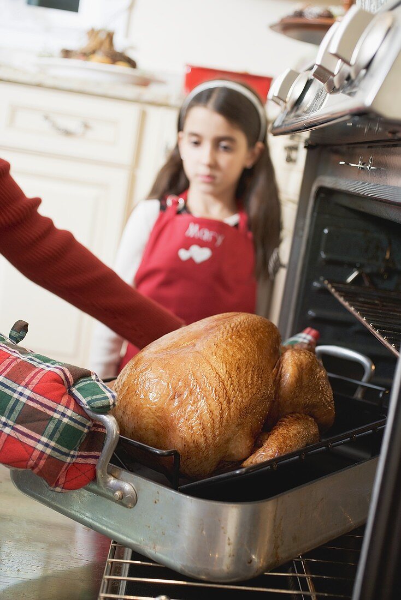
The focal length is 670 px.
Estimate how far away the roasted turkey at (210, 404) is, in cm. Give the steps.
Endpoints: (120, 434), (322, 364)
Physical size ≈ 23.3 cm
Apparent size = sqrt((322 - 120)^2 + (434 - 364)^2) = 214 px
Depth = focal length * physical size / apparent size = 670 * 23.3 / 214 = 72.9 cm
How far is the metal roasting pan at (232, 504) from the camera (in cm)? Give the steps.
Endpoints: (30, 498), (388, 392)
Physical size ≈ 33.3 cm
Apparent size = sqrt((388 - 30)^2 + (498 - 392)^2) = 373 px
Depth = focal length * physical size / apparent size = 670 * 33.3 / 373 = 59.8 cm
